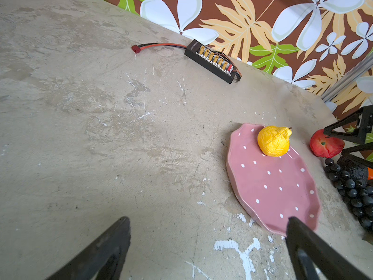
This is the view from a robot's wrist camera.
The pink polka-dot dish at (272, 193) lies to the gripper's right.
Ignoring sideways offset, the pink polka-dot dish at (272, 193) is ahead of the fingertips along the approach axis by 13.6 centimetres.
